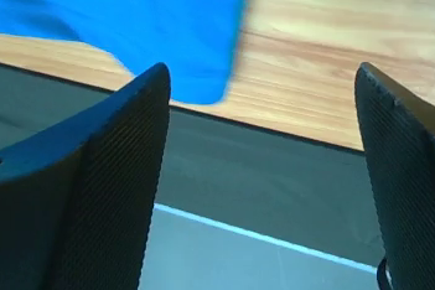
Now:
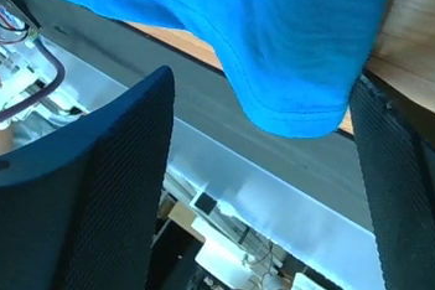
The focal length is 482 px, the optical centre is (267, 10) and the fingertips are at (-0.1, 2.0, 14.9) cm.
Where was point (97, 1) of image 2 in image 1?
[5, 24]
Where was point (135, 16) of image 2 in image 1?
[40, 34]
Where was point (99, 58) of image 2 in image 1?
out of view
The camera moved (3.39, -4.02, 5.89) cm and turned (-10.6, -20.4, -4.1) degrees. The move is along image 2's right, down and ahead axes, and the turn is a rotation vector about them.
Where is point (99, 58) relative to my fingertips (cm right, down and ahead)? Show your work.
Match in image 1: out of view, so can't triangulate
Depth by eye ≈ 37.3 cm
Right of the camera = (x - centre x) · depth / focal length = (99 - 267) · 37.3 / 482 = -13.0 cm
Down from the camera = (y - centre y) · depth / focal length = (58 - 10) · 37.3 / 482 = 3.7 cm
Offset = (right, down, depth) - fingertips = (-13.0, 3.7, 37.3) - (-0.1, 2.0, 14.9) = (-12.9, 1.7, 22.4) cm
Between the fingers? no
